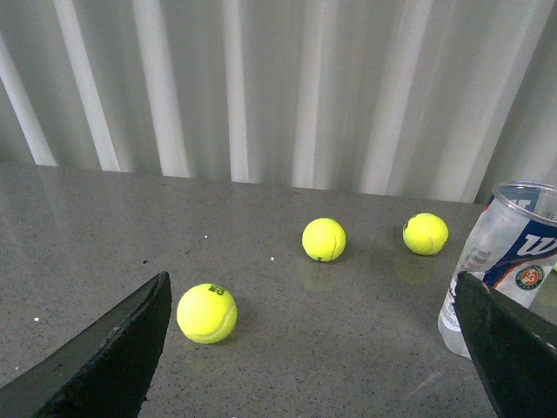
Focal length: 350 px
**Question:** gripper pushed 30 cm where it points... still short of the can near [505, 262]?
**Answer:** no

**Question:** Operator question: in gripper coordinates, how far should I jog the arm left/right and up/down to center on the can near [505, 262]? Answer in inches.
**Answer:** right 8 in / down 5 in

